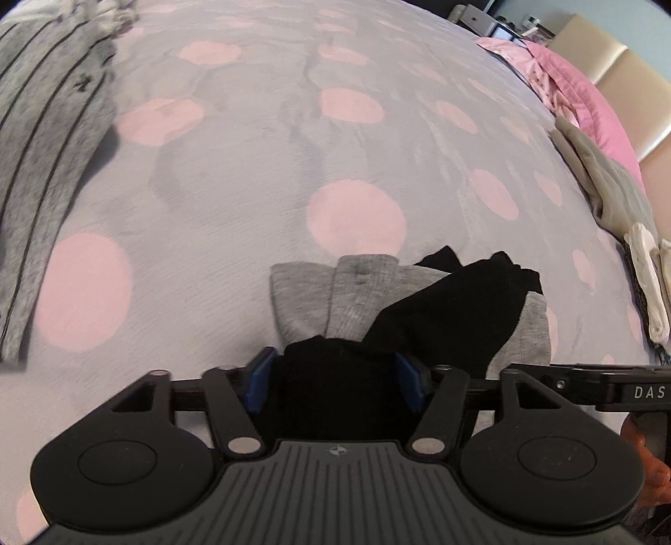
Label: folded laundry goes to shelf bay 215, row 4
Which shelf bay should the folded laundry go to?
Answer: Bay 215
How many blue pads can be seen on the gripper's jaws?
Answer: Two
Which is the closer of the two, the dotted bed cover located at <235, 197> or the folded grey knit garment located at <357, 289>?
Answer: The folded grey knit garment.
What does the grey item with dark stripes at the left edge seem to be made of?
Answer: It seems to be made of soft knitted fabric.
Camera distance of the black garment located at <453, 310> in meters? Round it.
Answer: Approx. 0.17 metres.
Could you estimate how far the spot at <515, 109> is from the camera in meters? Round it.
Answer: Approx. 0.54 metres.
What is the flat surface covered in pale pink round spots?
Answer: It is a bed with a polka-dot cover.
